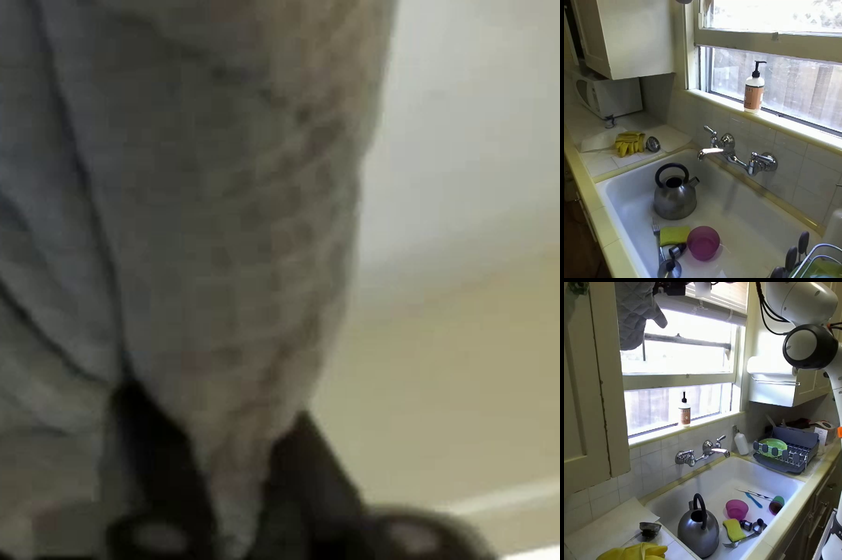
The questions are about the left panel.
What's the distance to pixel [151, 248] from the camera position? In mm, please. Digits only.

149

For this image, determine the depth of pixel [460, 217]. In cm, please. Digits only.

40.2

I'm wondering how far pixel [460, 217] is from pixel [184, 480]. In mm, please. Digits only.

268

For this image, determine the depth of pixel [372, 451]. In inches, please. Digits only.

15.7

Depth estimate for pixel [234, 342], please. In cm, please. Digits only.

15.3

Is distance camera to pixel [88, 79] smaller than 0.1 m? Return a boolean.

False

